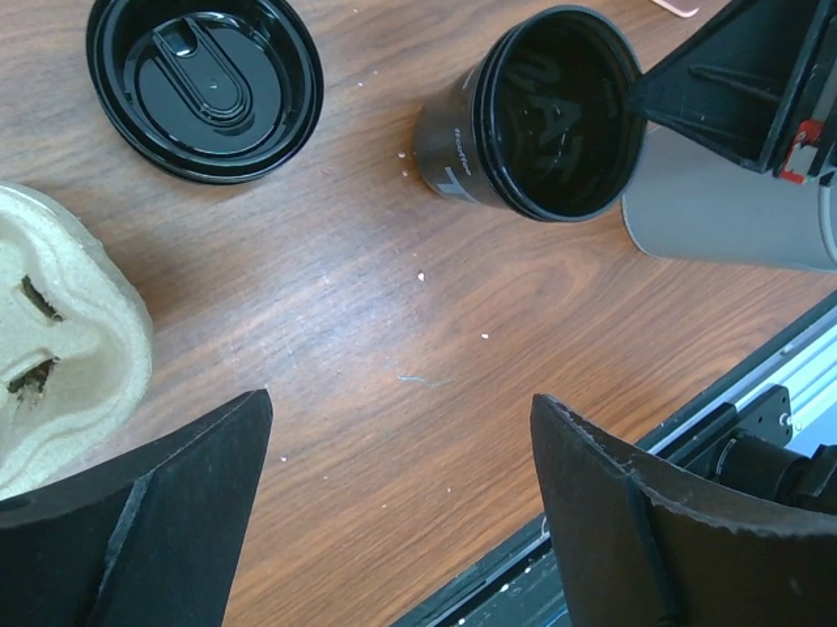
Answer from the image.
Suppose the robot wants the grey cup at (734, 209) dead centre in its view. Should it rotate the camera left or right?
Right.
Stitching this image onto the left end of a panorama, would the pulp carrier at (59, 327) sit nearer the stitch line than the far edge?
No.
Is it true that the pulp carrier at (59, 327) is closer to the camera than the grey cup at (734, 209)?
Yes.
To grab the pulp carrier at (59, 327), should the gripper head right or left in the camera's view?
Left.
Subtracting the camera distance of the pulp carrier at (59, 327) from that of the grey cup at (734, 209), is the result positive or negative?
Positive.
